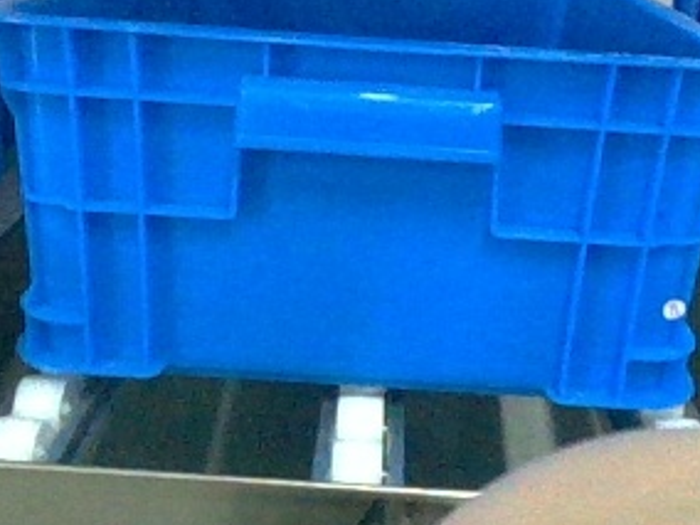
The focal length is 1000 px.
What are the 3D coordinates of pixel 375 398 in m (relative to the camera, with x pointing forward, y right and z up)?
(0.459, 0.012, -0.064)

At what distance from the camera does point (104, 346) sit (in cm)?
44.6

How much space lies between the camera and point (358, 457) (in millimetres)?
436

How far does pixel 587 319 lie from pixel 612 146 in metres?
0.081

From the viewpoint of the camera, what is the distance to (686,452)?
0.088 m

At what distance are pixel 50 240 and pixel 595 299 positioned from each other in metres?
0.238

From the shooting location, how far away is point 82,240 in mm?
423

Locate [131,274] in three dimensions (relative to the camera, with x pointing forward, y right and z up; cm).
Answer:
(43.2, -9.4, -0.6)

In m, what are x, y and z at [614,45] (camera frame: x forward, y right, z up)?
(0.642, 0.174, 0.142)

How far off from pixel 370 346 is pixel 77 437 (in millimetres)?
139

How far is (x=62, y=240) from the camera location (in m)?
0.429

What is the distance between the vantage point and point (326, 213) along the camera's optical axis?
1.376 ft

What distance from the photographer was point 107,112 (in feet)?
1.325

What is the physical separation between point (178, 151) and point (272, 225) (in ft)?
0.163

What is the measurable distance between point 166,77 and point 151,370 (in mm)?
134

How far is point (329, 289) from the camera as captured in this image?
43.5 centimetres

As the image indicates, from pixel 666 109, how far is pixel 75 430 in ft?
0.953

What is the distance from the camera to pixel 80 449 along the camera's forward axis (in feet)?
1.489
